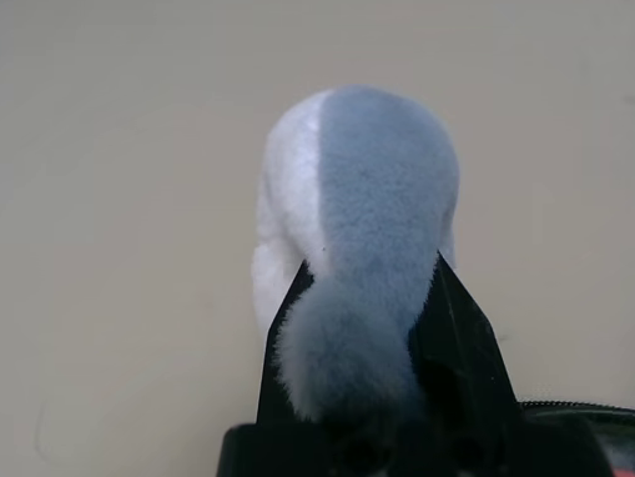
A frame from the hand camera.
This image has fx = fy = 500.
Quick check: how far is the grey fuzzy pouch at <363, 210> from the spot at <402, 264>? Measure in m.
0.011 m.
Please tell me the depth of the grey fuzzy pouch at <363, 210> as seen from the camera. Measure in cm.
8.3 cm.
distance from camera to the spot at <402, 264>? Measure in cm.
8.2 cm.
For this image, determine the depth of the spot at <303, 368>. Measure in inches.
2.8 in.
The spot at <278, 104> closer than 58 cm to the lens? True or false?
True.
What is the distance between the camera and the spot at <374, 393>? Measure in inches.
2.7 in.
